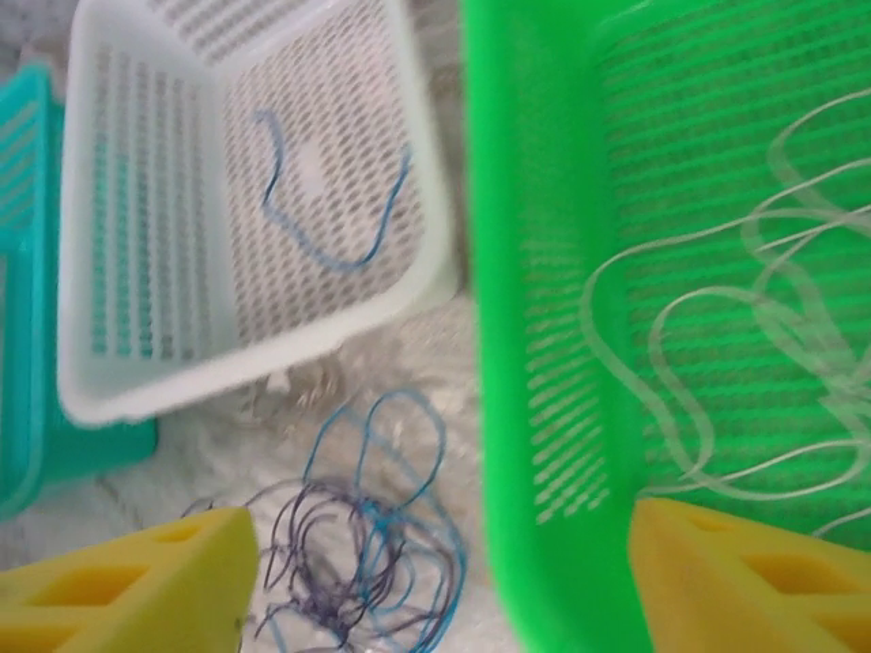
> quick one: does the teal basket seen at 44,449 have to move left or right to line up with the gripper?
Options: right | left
right
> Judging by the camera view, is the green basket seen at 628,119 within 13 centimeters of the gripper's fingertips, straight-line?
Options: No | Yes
No
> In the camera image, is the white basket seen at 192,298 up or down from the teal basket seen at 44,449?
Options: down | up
up
